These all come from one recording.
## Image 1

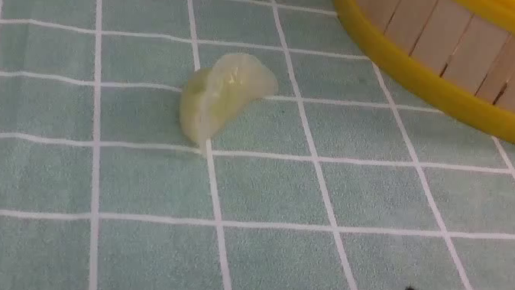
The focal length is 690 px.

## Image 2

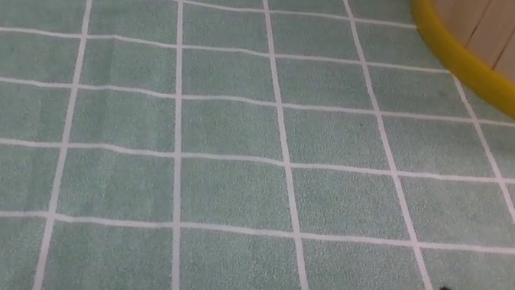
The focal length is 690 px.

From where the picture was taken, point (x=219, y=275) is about 25 centimeters away.
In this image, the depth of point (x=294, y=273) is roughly 26 centimeters.
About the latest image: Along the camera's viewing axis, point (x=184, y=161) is 29 centimeters out.
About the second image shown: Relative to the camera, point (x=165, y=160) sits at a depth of 29 centimeters.
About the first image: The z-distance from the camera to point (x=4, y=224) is 24 centimeters.
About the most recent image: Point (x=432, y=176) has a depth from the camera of 33 centimeters.
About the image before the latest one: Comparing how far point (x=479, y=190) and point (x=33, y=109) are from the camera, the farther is point (x=479, y=190).
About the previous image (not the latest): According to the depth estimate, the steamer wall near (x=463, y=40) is 34 centimeters from the camera.
